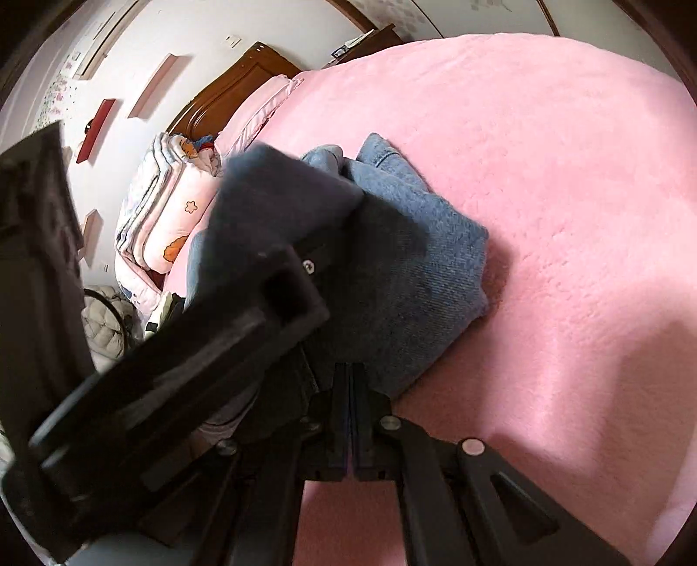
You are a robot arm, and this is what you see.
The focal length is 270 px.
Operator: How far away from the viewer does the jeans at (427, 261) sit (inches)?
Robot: The depth is 5.1 inches.
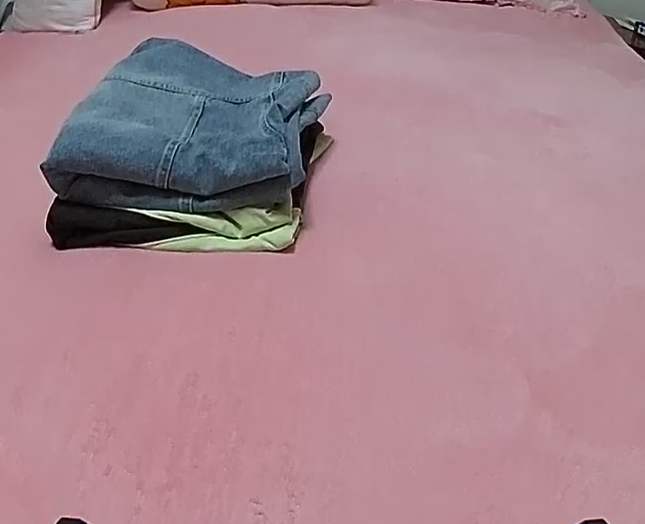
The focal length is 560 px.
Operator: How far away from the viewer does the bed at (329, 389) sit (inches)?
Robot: The depth is 16.0 inches.
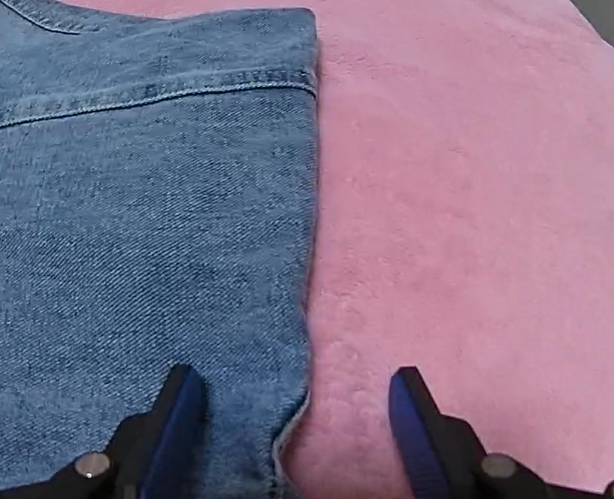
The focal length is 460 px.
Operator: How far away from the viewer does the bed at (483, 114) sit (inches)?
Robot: The depth is 7.5 inches.
